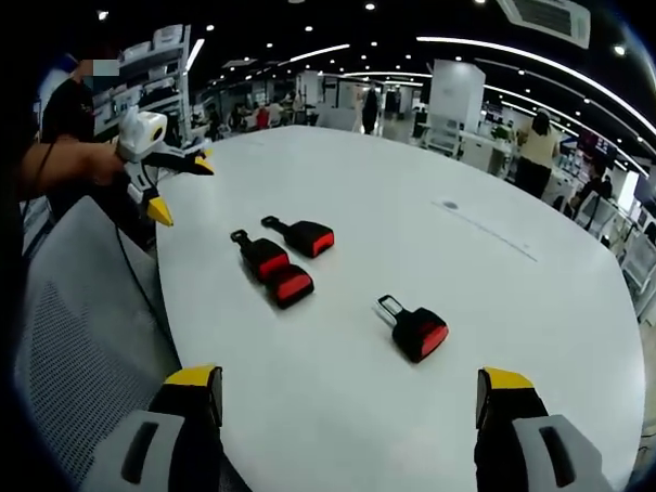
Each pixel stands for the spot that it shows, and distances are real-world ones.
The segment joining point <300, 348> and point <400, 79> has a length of 6.94 m.
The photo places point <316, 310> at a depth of 0.28 m.
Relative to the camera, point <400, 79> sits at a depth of 4.90 m.
